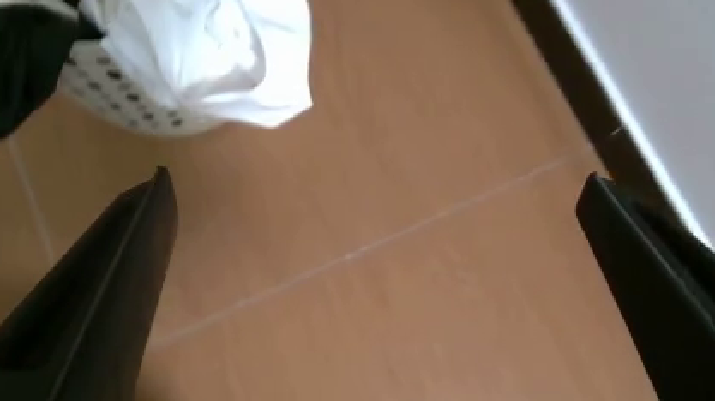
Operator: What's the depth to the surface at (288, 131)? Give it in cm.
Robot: The surface at (288, 131) sits about 87 cm away.
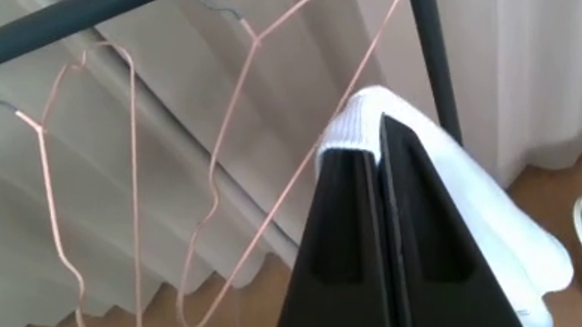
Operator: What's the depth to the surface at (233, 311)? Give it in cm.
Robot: The surface at (233, 311) sits about 156 cm away.
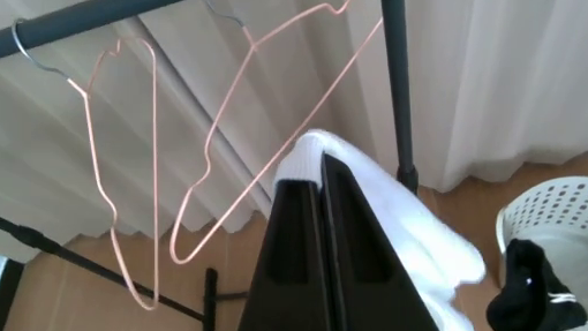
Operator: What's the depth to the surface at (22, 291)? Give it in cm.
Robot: The surface at (22, 291) sits about 178 cm away.
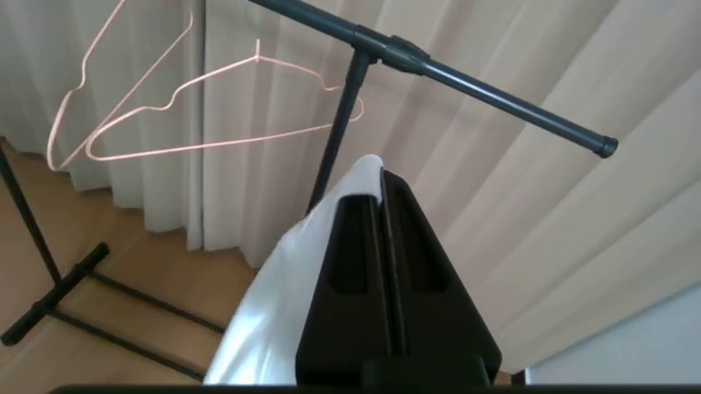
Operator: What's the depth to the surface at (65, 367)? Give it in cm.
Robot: The surface at (65, 367) sits about 110 cm away.
